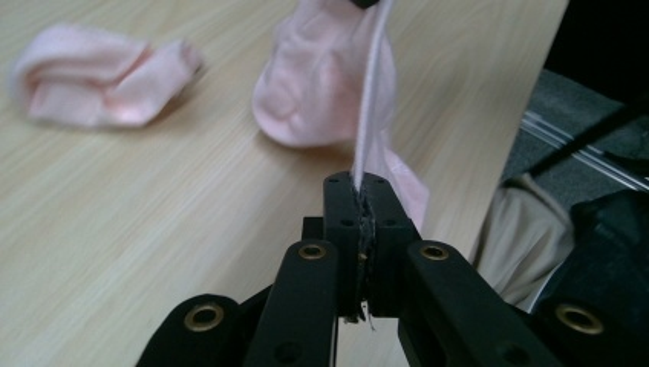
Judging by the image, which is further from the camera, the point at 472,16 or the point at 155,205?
the point at 472,16

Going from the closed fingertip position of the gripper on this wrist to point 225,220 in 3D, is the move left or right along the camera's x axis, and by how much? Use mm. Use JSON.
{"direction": "left", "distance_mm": 60}

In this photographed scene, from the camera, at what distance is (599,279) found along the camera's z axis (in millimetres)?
202

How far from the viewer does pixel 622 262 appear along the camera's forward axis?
20.9 centimetres

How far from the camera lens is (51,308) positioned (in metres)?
0.141

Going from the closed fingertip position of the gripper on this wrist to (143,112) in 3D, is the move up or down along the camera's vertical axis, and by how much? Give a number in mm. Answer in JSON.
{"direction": "up", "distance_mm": 47}

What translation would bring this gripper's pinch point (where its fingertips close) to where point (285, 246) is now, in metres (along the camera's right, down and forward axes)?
(-0.029, 0.024, 0.054)

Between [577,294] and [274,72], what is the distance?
22.0 centimetres

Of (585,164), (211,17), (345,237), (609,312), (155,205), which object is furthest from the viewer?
(585,164)

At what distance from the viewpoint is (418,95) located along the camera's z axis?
0.231 meters

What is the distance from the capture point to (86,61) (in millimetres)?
168

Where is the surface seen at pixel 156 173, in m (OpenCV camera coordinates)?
(-0.090, -0.005, 0.177)

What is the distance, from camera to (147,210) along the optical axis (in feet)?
0.548

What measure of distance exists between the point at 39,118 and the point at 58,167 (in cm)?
3.4

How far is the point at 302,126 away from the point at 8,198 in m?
0.147

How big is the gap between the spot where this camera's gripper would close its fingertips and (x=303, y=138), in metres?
0.076

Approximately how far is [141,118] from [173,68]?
0.033 meters

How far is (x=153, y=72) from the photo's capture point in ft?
0.583

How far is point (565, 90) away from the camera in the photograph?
3.907 ft

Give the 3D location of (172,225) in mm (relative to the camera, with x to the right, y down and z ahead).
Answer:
(-76, 21, 165)

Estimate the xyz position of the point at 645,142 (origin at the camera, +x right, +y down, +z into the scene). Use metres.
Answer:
(1.087, -0.139, 1.120)

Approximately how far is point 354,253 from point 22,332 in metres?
0.150

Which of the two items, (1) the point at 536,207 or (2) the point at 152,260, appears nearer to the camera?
(2) the point at 152,260

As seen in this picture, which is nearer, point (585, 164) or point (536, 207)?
point (536, 207)

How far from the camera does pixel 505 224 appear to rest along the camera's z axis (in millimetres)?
237

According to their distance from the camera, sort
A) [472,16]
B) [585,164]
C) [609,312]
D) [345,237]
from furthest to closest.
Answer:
[585,164] → [472,16] → [609,312] → [345,237]

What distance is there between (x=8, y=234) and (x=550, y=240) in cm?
31.4
